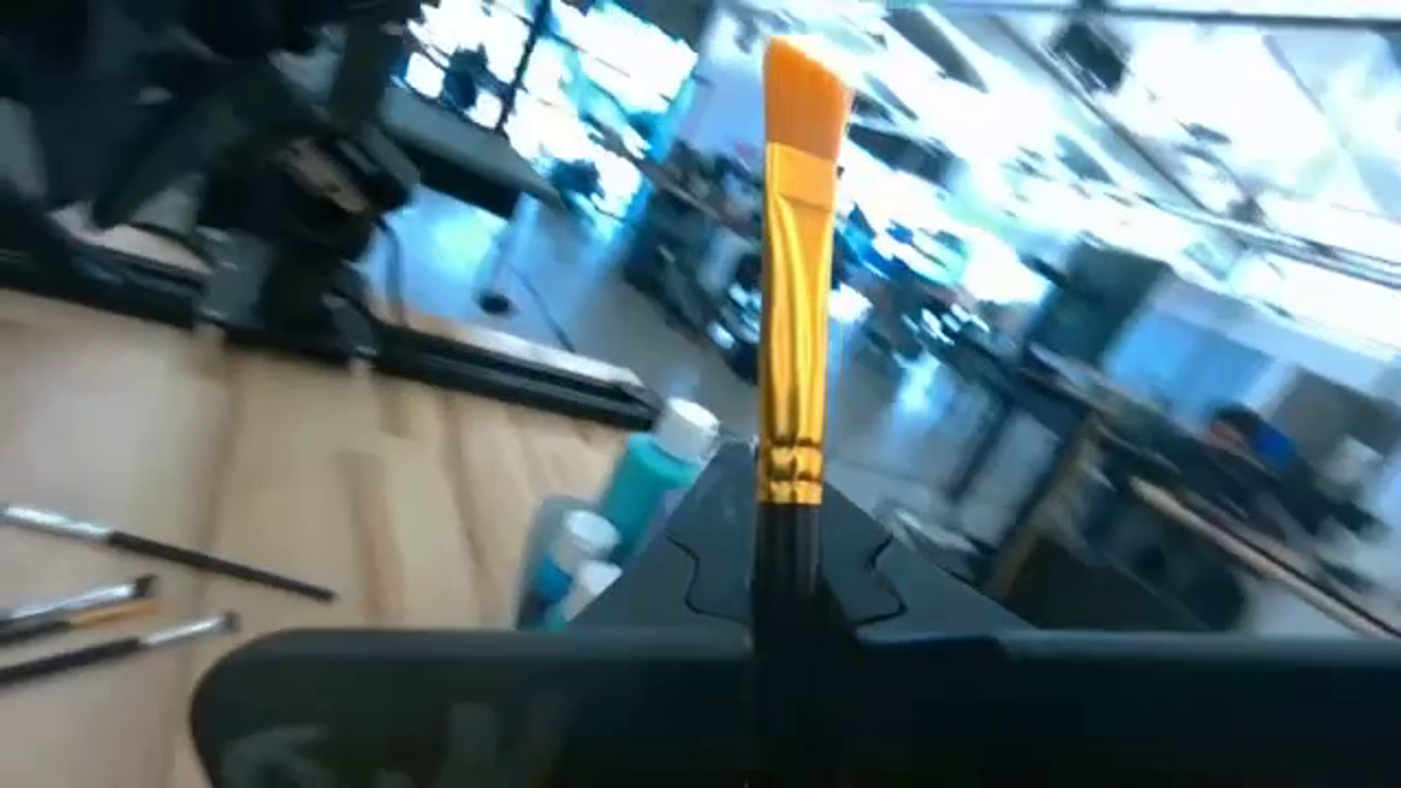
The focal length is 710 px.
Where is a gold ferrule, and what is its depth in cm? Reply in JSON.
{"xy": [800, 176], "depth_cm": 7.6}
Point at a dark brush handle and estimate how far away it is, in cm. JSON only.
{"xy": [128, 543], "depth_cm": 33.7}
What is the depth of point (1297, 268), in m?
3.637
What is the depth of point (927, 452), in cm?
407.6
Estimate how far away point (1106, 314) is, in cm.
260.4
